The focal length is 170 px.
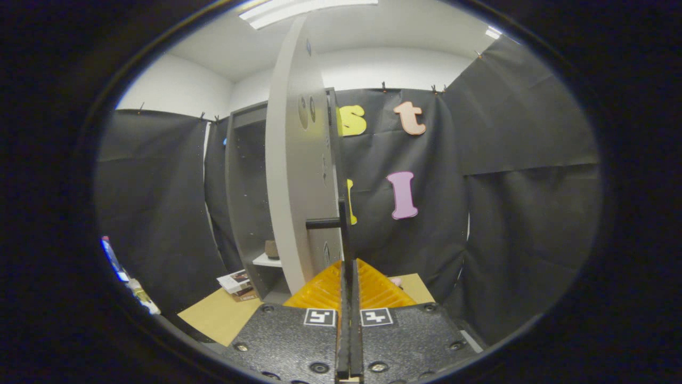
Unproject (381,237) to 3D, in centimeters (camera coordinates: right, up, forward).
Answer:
(23.0, -32.2, 105.7)

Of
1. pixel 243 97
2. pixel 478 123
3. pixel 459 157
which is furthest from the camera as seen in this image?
pixel 243 97

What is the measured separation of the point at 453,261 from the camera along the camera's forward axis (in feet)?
3.21

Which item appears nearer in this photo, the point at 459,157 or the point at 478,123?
the point at 478,123

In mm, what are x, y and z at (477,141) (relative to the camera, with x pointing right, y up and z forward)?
(739, 338, 708)

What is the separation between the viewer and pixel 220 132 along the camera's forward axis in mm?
930

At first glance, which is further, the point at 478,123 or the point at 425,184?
the point at 425,184

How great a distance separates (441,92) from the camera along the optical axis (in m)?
0.89

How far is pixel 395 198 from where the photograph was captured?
3.374 feet

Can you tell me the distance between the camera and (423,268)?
3.374 feet

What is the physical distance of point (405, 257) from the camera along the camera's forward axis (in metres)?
1.05

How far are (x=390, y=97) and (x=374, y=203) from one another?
87.2cm

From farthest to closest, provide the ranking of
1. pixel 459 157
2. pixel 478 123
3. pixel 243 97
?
pixel 243 97 > pixel 459 157 > pixel 478 123

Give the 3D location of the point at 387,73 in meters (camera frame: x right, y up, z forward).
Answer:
(0.370, 1.244, 1.130)

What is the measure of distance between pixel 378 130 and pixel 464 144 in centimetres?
57.3

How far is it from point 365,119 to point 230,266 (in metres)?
1.55

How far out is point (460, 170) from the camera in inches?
36.91

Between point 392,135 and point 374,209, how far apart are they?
55.1 centimetres

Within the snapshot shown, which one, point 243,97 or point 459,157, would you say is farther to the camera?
point 243,97

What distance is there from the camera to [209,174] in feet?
3.06

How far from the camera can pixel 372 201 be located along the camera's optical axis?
3.440 feet

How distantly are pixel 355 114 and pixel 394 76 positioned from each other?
69.8cm

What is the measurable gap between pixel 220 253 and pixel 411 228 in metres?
1.39
